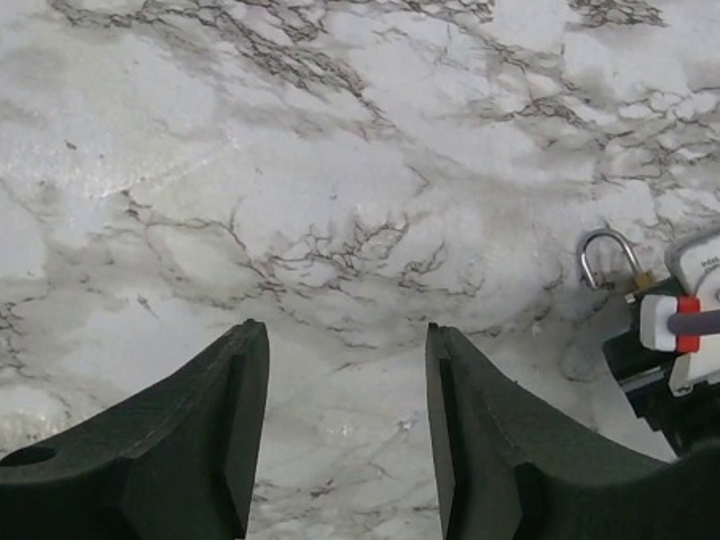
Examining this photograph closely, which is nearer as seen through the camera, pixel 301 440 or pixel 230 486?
pixel 230 486

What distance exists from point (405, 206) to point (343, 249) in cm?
4.3

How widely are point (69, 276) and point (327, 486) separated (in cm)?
17.2

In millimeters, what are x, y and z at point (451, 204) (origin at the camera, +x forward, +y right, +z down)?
(353, 52, -37)

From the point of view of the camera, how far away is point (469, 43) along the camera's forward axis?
35.3 cm

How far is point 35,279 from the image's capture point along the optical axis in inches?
11.78

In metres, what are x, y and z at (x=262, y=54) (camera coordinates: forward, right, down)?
(0.323, -0.051, -0.112)

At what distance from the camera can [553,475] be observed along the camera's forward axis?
61 millimetres

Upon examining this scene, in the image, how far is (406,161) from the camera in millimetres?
346

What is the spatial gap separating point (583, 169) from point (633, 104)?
0.055 meters

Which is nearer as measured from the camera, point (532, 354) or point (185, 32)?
point (185, 32)

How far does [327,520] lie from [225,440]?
0.825 ft

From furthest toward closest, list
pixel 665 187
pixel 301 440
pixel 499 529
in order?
pixel 665 187 → pixel 301 440 → pixel 499 529

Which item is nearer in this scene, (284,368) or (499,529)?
(499,529)

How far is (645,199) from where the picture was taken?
0.388 meters

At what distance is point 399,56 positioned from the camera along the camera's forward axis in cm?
34.2

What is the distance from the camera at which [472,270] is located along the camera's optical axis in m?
0.358

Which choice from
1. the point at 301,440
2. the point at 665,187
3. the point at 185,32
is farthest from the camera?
the point at 665,187

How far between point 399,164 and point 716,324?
18.2cm

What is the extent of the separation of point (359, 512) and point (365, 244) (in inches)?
5.80

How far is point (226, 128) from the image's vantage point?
0.320 metres

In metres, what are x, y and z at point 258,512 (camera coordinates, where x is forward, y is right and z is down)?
(0.331, -0.053, 0.128)

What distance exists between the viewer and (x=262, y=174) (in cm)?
32.5
